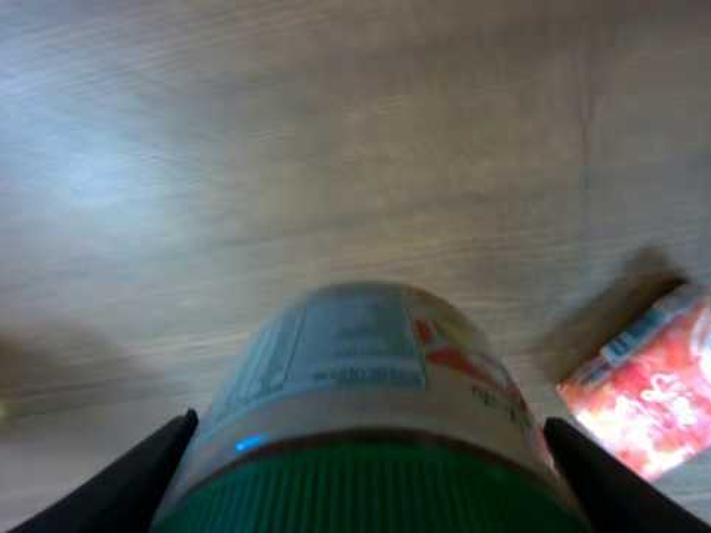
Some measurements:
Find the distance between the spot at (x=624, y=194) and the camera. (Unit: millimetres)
194 mm.
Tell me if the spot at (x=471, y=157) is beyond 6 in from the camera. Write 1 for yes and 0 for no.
1
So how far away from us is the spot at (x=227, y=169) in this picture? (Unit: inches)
8.1 in.
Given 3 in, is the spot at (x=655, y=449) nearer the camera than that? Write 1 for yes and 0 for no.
0
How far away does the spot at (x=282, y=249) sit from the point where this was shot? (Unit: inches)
8.5 in.
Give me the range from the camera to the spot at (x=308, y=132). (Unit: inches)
7.8 in.
